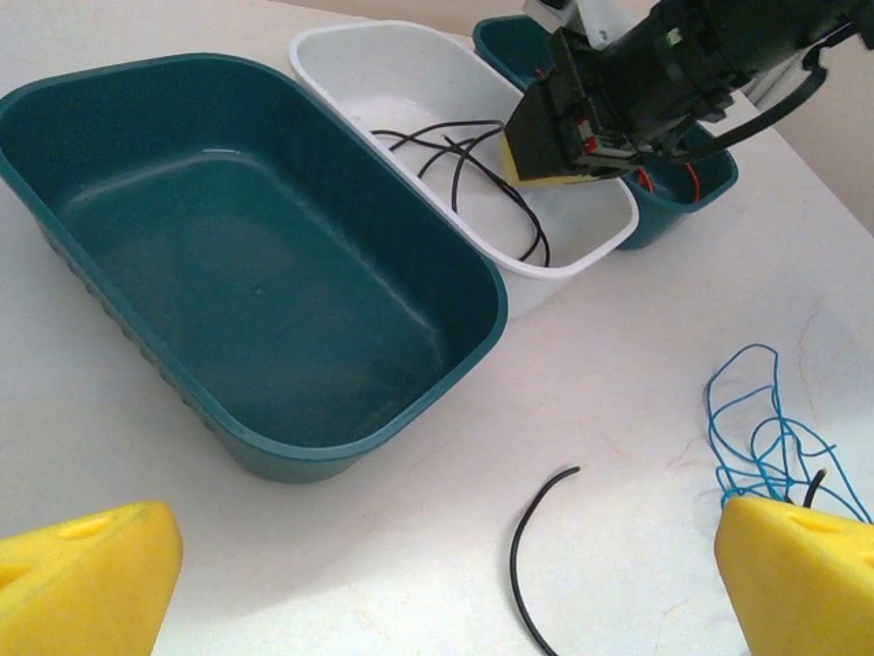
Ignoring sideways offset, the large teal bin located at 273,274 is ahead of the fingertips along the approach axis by twenty-three centimetres.
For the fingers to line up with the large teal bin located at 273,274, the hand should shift ten centimetres to the left.
